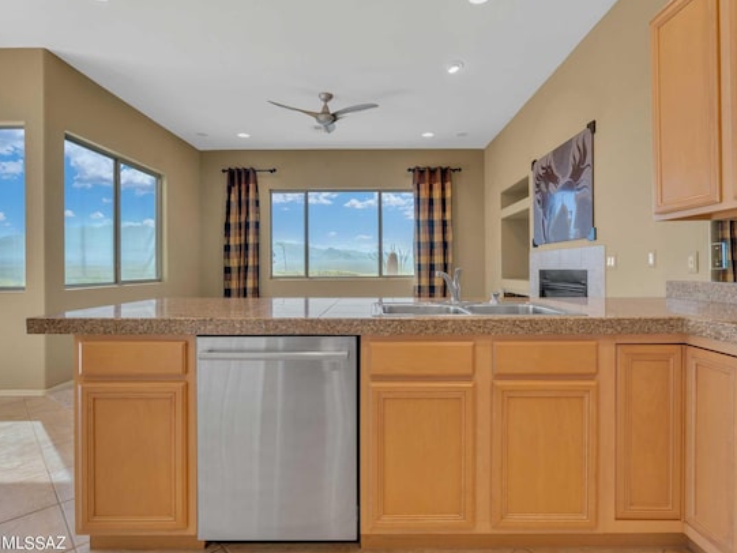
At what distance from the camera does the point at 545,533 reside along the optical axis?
1.55 metres

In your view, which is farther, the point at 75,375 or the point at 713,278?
the point at 713,278

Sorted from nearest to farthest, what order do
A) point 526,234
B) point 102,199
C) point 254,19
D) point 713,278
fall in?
point 713,278 < point 254,19 < point 102,199 < point 526,234

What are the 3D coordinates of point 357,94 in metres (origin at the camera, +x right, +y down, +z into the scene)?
(-0.11, -1.86, 4.44)

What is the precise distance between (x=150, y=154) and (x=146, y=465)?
4.69 m

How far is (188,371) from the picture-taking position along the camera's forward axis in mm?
1551

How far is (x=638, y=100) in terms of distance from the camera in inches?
103

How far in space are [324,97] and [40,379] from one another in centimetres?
357

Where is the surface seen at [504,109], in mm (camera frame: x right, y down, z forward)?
(1539, -1877, 4815)

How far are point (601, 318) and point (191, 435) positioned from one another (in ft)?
4.92

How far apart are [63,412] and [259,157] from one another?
14.3 ft

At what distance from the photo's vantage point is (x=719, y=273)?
199 centimetres

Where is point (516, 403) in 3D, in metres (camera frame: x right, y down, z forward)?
(0.53, 0.45, 1.50)

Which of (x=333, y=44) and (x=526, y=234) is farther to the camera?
(x=526, y=234)

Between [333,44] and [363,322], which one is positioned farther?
[333,44]

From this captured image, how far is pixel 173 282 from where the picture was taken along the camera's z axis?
5.92m

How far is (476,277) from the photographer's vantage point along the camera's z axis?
6.56m

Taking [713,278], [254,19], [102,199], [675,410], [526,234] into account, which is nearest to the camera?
[675,410]

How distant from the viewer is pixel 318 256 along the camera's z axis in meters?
6.68

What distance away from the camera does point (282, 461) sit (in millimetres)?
1548

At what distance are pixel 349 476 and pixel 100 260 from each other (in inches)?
163

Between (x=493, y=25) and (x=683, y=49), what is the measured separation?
1.77 meters

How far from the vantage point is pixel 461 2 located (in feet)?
9.51
